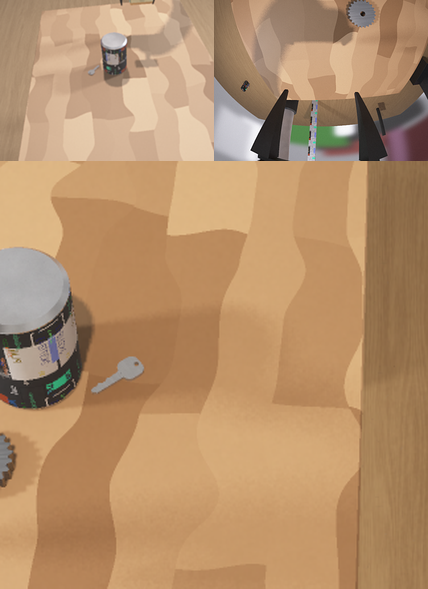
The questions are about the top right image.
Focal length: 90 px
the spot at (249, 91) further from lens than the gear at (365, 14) yes
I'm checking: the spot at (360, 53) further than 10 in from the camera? no
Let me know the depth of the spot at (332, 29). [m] 0.148 m
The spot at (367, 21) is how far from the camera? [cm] 11.6 cm
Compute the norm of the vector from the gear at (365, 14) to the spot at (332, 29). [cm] 7.1 cm
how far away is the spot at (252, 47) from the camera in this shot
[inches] 6.6 in
